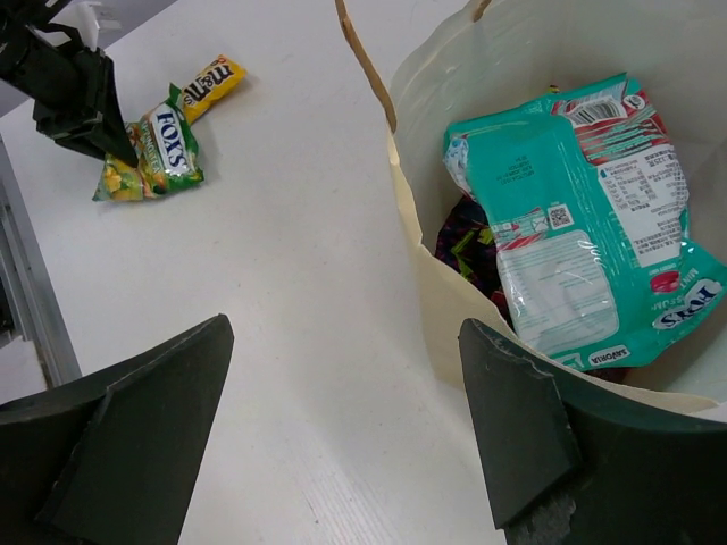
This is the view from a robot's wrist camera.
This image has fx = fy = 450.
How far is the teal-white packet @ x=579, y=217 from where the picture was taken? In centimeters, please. 23.1cm
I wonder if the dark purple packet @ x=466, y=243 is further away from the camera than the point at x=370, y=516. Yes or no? No
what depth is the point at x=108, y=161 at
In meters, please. 0.535m
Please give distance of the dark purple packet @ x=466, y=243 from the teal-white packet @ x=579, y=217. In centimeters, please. 8.5cm
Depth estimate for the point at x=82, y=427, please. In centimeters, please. 7.1cm
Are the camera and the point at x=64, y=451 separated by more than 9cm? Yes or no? No
